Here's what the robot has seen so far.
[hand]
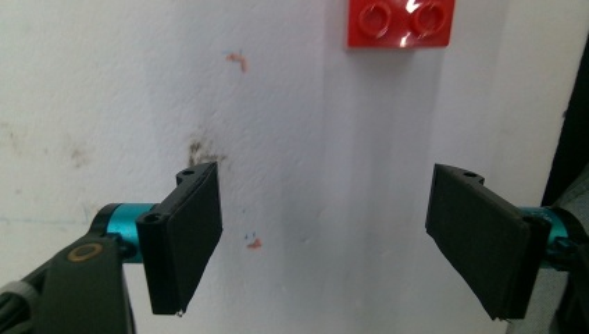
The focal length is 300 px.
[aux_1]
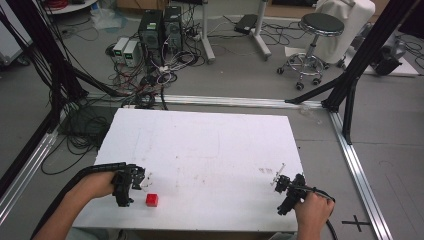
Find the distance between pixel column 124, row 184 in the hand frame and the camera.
6.7in
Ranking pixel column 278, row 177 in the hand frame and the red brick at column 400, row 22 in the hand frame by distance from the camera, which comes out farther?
pixel column 278, row 177 in the hand frame
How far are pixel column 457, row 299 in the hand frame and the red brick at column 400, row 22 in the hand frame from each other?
6.4in
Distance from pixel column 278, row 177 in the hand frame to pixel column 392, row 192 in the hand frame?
2.4in
